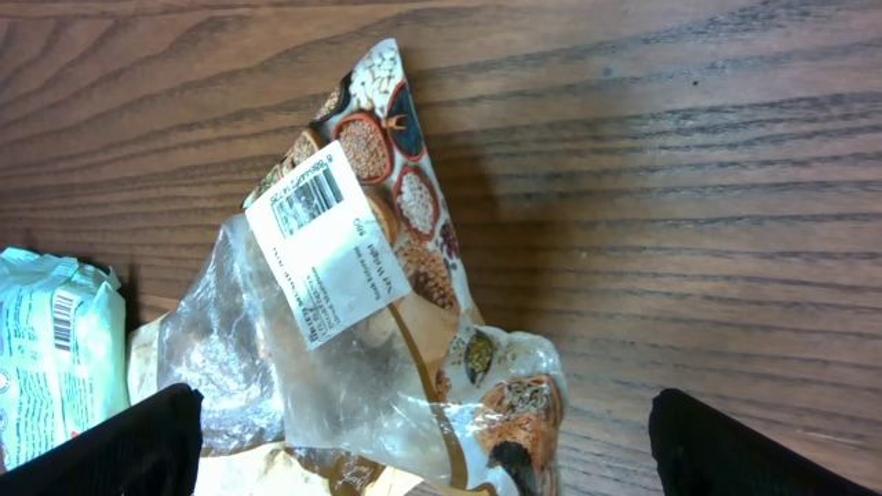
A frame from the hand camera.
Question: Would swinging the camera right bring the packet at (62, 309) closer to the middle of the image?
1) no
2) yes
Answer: 1

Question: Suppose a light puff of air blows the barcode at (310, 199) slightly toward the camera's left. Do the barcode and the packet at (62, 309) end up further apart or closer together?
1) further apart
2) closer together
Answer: 2

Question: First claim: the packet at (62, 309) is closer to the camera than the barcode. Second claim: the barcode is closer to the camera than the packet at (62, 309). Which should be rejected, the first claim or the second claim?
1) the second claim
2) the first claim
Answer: 2

